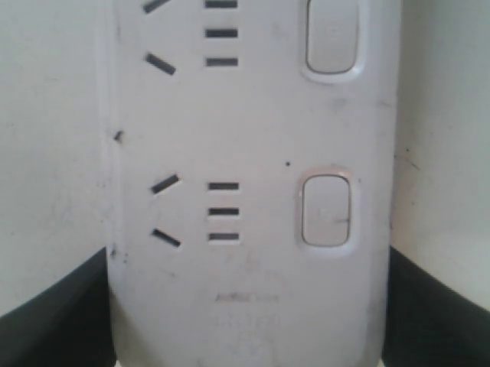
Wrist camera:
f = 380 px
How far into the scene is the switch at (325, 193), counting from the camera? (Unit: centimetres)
About 7.8 centimetres
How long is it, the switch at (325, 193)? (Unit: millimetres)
About 15 millimetres
